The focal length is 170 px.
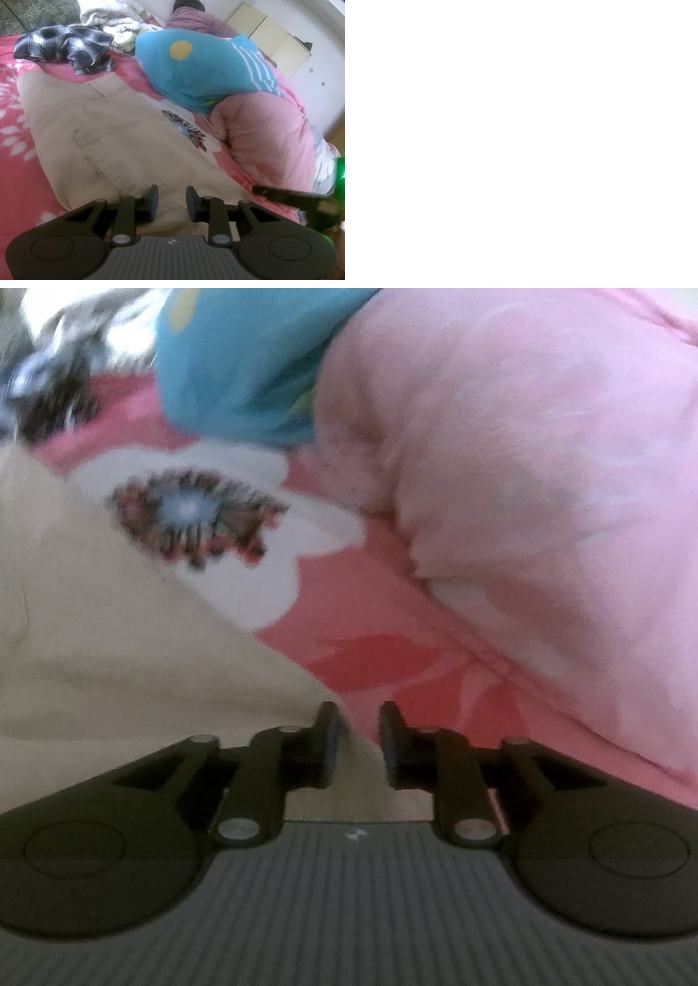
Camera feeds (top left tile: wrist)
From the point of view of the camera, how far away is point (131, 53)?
0.53 metres

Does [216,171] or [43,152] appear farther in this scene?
[216,171]

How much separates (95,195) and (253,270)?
11.4 centimetres

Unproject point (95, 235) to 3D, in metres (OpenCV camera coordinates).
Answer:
(-0.032, 0.039, 0.056)

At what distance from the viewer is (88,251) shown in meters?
0.05

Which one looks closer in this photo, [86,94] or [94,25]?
[86,94]

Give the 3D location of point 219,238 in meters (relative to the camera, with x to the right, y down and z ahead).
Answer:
(0.020, 0.040, 0.059)

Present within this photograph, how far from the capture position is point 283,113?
1.078 feet

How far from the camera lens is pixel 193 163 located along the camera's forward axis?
0.745 ft

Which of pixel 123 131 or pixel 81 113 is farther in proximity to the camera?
pixel 123 131

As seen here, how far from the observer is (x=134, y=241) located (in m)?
0.06

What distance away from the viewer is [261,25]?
1.46 meters

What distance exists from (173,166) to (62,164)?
12.6cm

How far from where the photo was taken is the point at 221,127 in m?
0.43

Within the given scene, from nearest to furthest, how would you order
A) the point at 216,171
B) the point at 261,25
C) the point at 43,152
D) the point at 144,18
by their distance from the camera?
the point at 43,152, the point at 216,171, the point at 144,18, the point at 261,25

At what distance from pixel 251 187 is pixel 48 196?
0.40m

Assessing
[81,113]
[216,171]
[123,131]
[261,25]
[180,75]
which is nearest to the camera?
[81,113]

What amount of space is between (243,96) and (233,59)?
0.303 feet

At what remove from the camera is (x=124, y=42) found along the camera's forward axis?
49.4cm

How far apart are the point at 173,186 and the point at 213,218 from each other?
104mm

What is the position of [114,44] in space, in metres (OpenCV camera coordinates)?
(-0.193, -0.325, 0.481)

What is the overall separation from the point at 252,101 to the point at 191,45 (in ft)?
0.64

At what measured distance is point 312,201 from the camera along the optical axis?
192 mm
